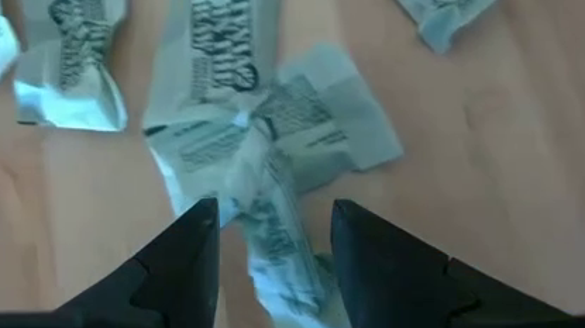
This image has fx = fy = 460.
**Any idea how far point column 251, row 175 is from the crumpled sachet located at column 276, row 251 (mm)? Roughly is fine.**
22 mm

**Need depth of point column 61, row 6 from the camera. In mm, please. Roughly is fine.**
126 mm

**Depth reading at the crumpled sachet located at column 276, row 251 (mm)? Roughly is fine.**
106 mm

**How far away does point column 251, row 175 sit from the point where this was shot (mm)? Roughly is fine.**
117 mm

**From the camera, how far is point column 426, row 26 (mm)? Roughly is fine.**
126 mm

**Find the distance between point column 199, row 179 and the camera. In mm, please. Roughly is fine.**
118 mm

